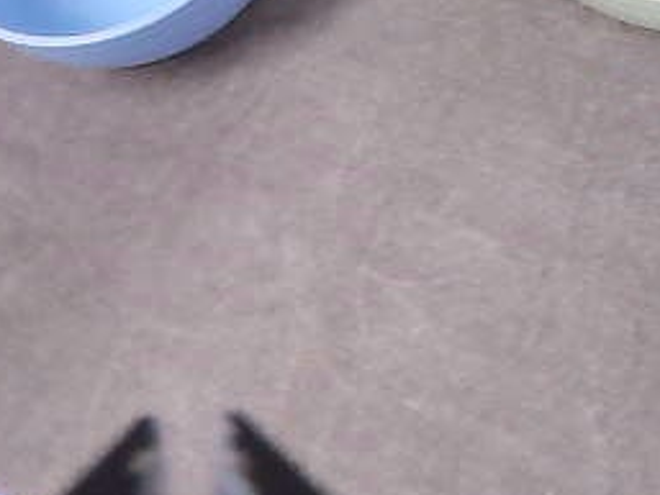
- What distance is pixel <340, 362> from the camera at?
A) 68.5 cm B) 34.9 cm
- B)
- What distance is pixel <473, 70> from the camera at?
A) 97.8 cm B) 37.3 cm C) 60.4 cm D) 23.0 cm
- B)
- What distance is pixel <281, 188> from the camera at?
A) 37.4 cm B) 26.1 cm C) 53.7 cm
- A)
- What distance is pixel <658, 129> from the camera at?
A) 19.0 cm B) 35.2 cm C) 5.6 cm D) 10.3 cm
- B)
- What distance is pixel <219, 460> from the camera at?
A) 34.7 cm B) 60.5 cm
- A)
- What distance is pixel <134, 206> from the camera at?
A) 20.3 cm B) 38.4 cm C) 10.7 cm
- B)
